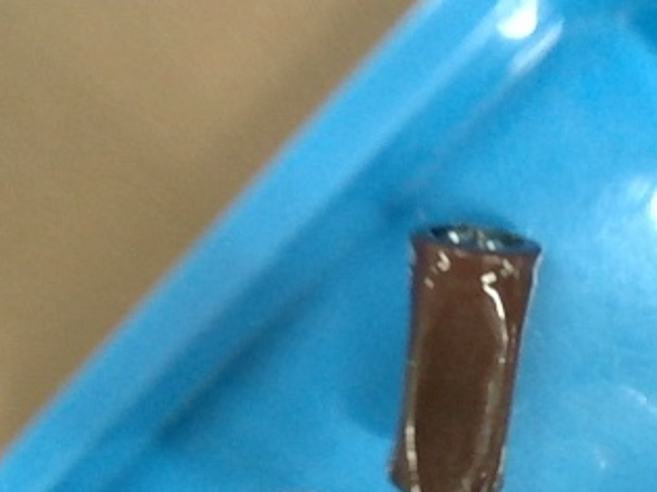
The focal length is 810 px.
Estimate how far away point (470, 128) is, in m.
0.189
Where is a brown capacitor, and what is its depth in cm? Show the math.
Pixel: (470, 269)
Edges: (408, 358), (513, 374)
Size in the image = √((513 − 408)² + (374 − 358)²) = 106 px
True size ≈ 2.3 cm
Depth = focal length × true size ÷ size in the image = 810 × 2.3 ÷ 106 = 17.6 cm
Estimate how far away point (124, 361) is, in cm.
18.6
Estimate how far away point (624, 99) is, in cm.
18.4
